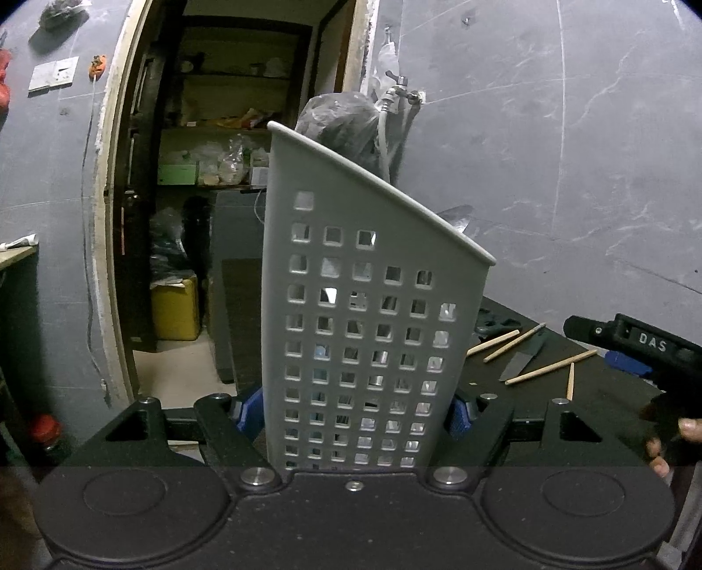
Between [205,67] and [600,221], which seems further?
[205,67]

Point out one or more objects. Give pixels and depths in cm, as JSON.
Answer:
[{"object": "knife", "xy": [524, 357], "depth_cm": 36.4}, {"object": "grey caddy", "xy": [368, 315], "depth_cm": 9.8}, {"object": "dark table", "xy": [614, 394], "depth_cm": 28.7}]

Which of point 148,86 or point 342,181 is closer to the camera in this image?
point 342,181

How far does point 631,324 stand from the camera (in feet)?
0.53

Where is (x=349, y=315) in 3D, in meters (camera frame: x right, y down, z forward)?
(-0.001, 0.004, 0.098)

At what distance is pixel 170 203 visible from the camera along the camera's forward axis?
1.79 metres

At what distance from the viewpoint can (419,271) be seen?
3.70 inches

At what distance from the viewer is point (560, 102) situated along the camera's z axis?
1.351 feet

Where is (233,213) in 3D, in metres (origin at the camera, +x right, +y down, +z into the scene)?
(-0.472, -0.348, 1.196)

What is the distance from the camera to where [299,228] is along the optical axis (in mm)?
90

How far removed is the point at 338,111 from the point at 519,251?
1.683ft

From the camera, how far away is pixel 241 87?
1.74 meters

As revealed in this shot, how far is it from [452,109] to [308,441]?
31.91 inches

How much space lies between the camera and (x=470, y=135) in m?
0.64

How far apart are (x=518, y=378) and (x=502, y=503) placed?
0.30m

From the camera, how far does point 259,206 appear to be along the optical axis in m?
1.22

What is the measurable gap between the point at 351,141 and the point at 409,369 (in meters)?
0.77

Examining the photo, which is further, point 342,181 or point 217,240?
point 217,240
